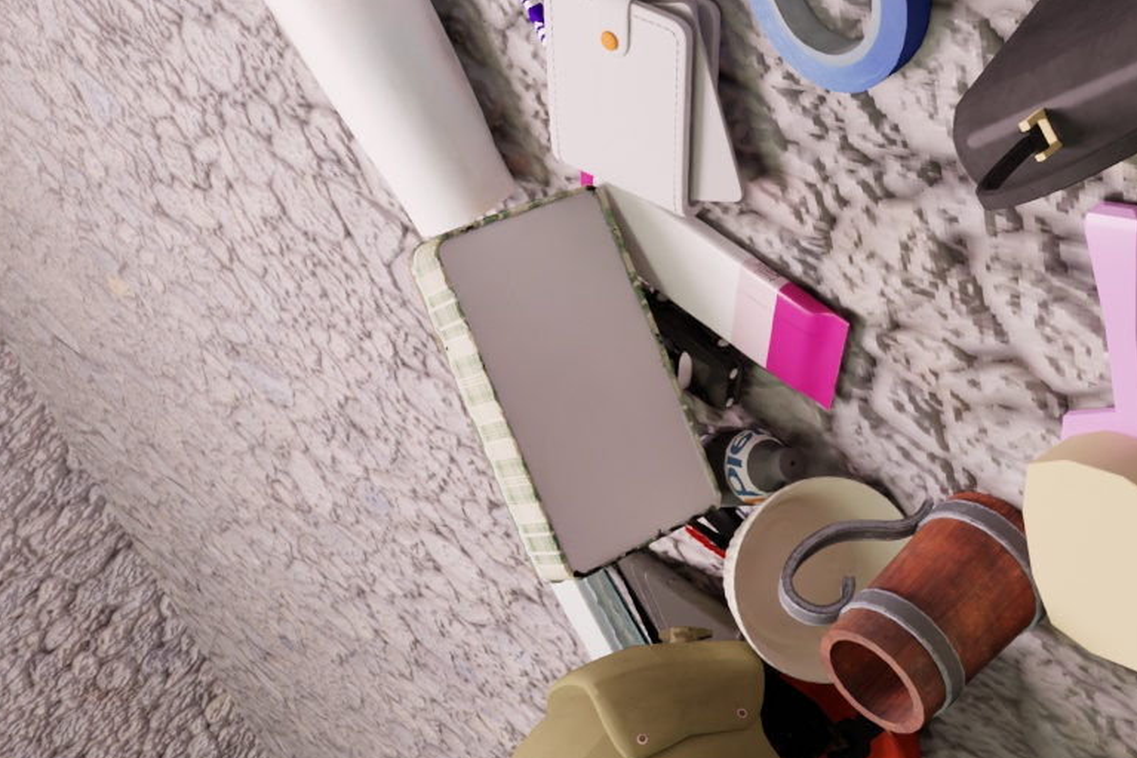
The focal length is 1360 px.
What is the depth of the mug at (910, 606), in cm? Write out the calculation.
Edge pixels: (822, 657), (1022, 521)
Real size ≈ 12.7 cm
Size in pixels = sqrt((1022 - 822)^2 + (657 - 521)^2) = 242 px
Depth = focal length * real size / size in pixels = 1360 * 12.7 / 242 = 71.4 cm
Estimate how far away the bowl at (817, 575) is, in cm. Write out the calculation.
Edge pixels: (865, 483), (768, 665)
Real size ≈ 11.9 cm
Size in pixels = sqrt((865 - 768)^2 + (665 - 483)^2) = 206 px
Depth = focal length * real size / size in pixels = 1360 * 11.9 / 206 = 78.6 cm
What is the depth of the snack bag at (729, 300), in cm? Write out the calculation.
Edge pixels: (608, 194), (843, 358)
Real size ≈ 16.0 cm
Size in pixels = sqrt((843 - 608)^2 + (358 - 194)^2) = 287 px
Depth = focal length * real size / size in pixels = 1360 * 16.0 / 287 = 75.8 cm
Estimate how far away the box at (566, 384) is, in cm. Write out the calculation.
Edge pixels: (501, 213), (639, 549)
Real size ≈ 20.5 cm
Size in pixels = sqrt((639 - 501)^2 + (549 - 213)^2) = 363 px
Depth = focal length * real size / size in pixels = 1360 * 20.5 / 363 = 76.8 cm
